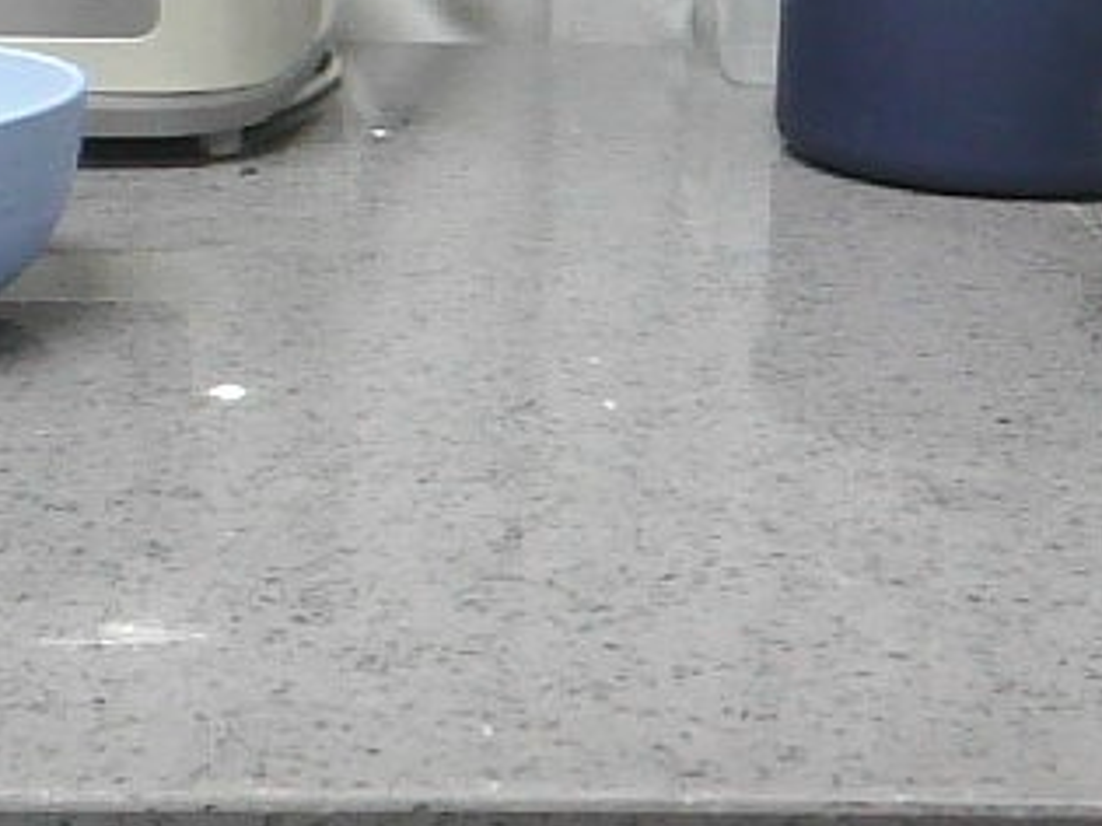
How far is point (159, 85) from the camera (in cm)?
56.8
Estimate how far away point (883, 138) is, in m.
0.553
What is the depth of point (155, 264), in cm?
58.6
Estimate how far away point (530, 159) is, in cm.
89.3
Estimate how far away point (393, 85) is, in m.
0.912
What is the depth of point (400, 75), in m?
0.908
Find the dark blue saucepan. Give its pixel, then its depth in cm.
(977, 15), 52.5 cm
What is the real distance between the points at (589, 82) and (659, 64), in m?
0.035
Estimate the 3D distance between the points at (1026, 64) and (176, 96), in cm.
27.4
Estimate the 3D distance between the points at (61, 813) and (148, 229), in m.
0.376
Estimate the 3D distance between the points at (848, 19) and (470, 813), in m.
0.379
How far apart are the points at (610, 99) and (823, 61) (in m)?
0.286
